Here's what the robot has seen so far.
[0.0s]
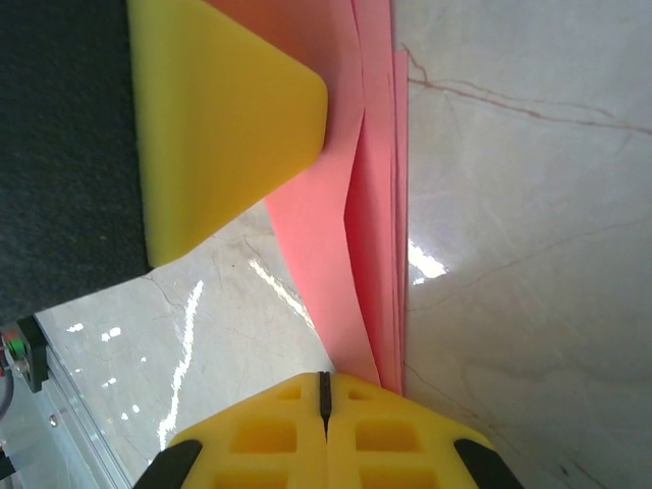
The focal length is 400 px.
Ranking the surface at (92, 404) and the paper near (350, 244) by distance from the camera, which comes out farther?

surface at (92, 404)

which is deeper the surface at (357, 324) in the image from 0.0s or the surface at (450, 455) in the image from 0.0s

surface at (357, 324) in the image from 0.0s

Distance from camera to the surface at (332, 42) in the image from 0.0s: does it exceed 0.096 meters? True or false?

false

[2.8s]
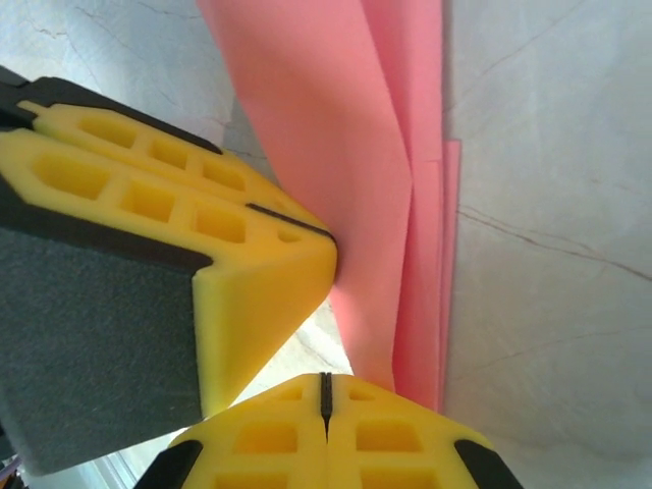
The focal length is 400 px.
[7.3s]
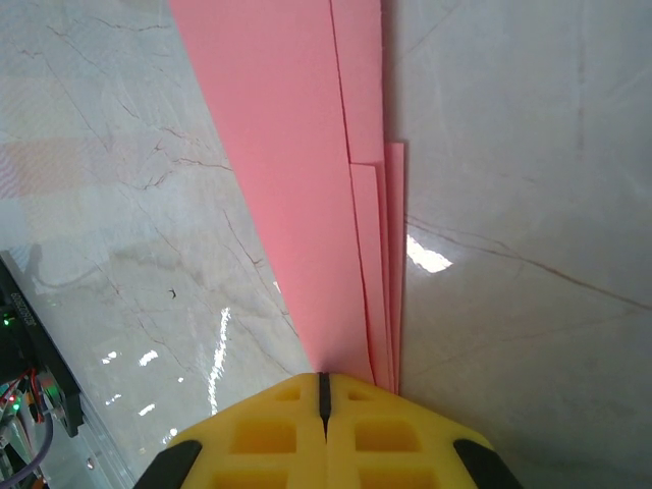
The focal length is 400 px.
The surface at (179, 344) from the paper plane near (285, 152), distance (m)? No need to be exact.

0.10

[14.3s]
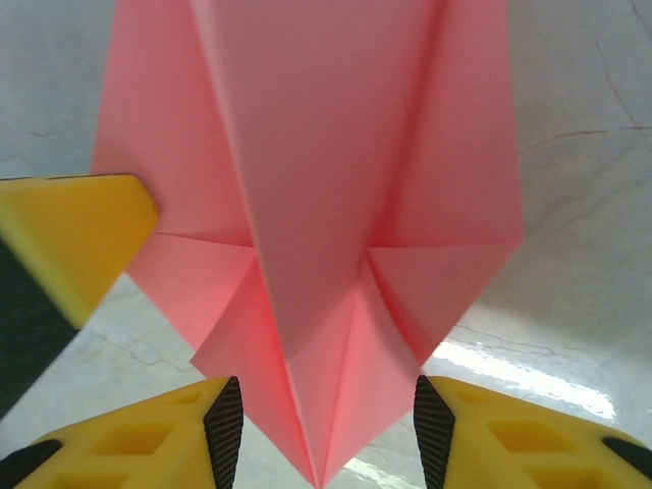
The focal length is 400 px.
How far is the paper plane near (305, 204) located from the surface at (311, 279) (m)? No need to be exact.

0.02

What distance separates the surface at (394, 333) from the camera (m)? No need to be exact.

0.12

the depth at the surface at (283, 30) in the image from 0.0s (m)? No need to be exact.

0.08

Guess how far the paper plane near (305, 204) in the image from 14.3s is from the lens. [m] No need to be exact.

0.10

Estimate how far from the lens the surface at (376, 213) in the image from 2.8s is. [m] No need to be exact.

0.08

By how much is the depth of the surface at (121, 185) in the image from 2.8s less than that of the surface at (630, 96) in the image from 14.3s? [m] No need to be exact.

0.03

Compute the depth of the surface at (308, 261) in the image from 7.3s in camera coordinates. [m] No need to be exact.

0.08

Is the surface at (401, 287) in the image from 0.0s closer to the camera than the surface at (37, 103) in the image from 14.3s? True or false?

true

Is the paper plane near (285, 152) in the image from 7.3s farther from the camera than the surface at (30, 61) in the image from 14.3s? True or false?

false

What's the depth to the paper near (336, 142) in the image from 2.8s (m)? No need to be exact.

0.08

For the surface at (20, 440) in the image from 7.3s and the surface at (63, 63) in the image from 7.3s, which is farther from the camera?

surface at (20, 440) in the image from 7.3s

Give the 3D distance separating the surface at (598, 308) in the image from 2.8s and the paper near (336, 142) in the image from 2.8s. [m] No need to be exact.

0.06

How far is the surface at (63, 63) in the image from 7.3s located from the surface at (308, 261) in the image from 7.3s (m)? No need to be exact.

0.14

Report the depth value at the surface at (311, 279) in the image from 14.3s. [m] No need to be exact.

0.11

